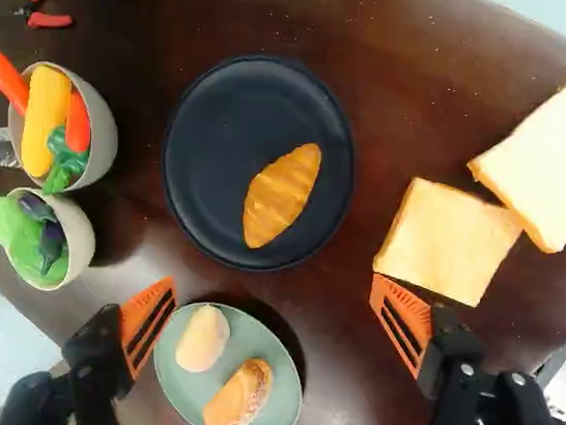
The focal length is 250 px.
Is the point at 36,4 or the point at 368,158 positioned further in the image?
the point at 36,4

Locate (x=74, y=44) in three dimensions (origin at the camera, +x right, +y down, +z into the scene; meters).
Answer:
(-0.317, -0.255, 0.371)

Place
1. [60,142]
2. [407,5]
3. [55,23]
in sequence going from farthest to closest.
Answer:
[55,23]
[60,142]
[407,5]

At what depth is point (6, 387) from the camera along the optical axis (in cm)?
186.9

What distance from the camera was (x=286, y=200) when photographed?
0.279 m

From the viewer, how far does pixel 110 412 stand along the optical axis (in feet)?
0.269

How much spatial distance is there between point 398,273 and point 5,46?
72.1 centimetres

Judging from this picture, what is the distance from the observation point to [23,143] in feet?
1.065

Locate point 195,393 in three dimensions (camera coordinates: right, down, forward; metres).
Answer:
(-0.151, 0.310, 0.391)

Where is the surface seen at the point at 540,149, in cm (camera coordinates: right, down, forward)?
(22.9, -5.5, 22.8)

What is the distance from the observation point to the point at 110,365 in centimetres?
10.2

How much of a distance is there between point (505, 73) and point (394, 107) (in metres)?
0.101

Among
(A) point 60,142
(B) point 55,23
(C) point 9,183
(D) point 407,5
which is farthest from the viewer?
(C) point 9,183

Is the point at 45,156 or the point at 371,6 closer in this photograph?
the point at 371,6

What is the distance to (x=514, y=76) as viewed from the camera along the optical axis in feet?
0.819

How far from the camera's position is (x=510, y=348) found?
276 mm

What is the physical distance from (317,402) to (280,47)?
0.479 metres

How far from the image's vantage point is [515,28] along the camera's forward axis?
24.4cm

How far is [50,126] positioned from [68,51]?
0.143 meters

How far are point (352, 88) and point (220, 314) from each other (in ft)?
1.096

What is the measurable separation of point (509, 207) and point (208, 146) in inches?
13.28

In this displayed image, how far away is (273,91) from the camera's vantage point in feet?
0.987

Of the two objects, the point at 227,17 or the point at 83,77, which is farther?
the point at 83,77
